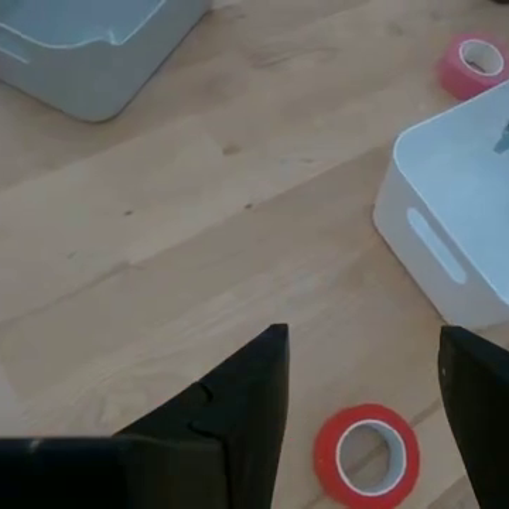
Pulled directly away from the camera, would the red tape roll at (x=366, y=455) lead the way ahead of the pink tape roll at (x=472, y=60)?
no
Suppose a bug flipped the camera feed horizontally. Would the pink tape roll at (x=472, y=60) then show up to the right or left of the red tape roll at (x=366, y=455)?
left
If a gradient fades the image to black at its top edge, which of the pink tape roll at (x=472, y=60) or the red tape roll at (x=366, y=455) would be dimmed more?
the pink tape roll
Pulling a string tight with the red tape roll at (x=366, y=455) as the anchor and the pink tape roll at (x=472, y=60) as the far end, which way does it stretch in the image, right or left?
right
If a function returns true when its first argument is nearer the camera, does `check(the pink tape roll at (x=472, y=60), the red tape roll at (x=366, y=455))` return true?
no
